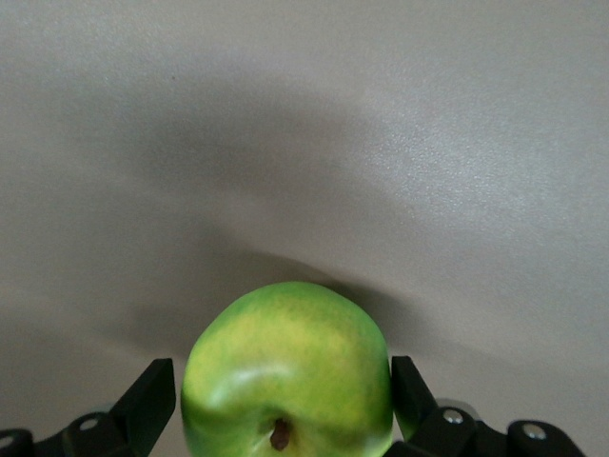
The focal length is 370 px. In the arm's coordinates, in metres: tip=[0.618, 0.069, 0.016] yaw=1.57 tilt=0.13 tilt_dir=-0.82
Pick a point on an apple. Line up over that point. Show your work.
Apple: pixel (287, 372)
Where the gripper would land: (282, 364)
Offset right in the image ≈ 0.009 m
Offset up in the image ≈ 0.024 m (measured parallel to the ground, though from here the point appears below the landing spot)
Image right, in the arm's axes = (cos(yaw), sin(yaw)) = (cos(1.57), sin(1.57)) = (0.001, 1.000)
Image up, in the arm's axes = (-sin(yaw), cos(yaw)) = (-1.000, 0.001)
Move = offset right × image right + offset up × image up = 0.009 × (0.001, 1.000) + 0.024 × (-1.000, 0.001) = (-0.024, 0.009) m
Goal = tip + move = (0.618, 0.069) + (-0.024, 0.009) = (0.594, 0.078) m
Length of the move = √((-0.024)² + 0.009²) = 0.026 m
Lined up to begin with (within 0.02 m)? 0.026 ≥ 0.02, so no
